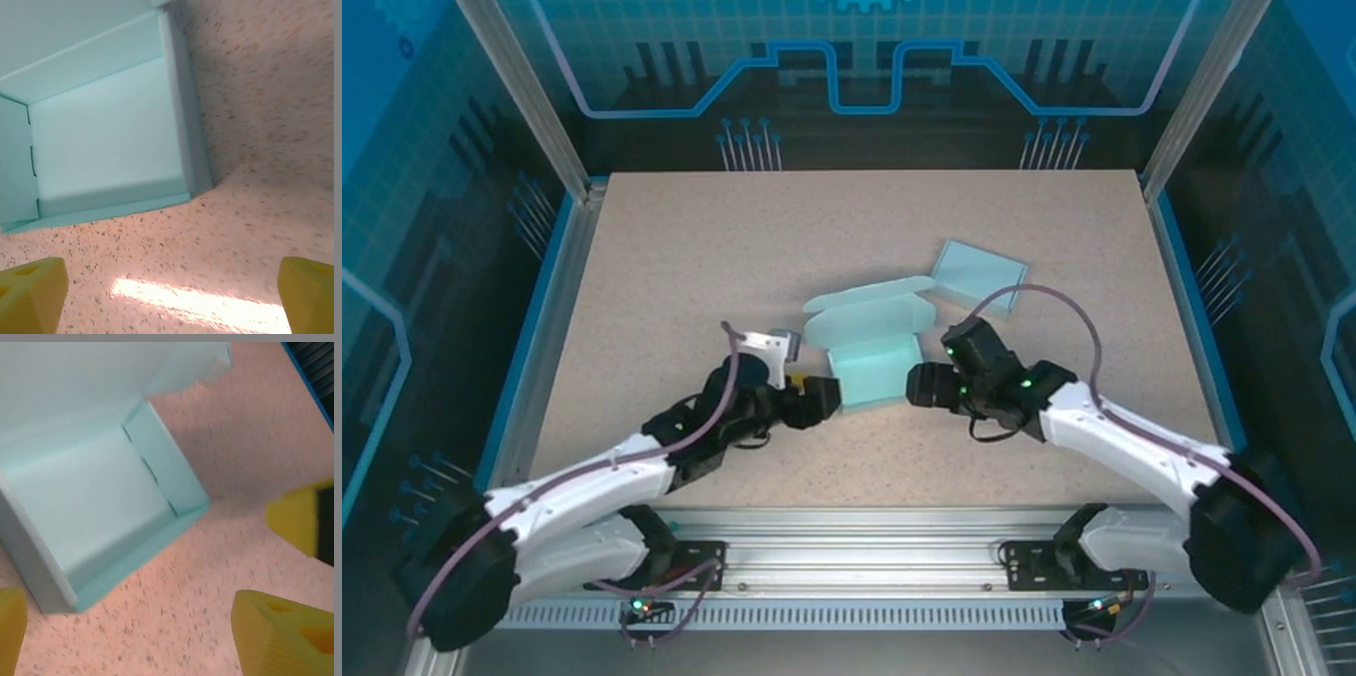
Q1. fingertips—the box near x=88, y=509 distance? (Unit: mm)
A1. 156

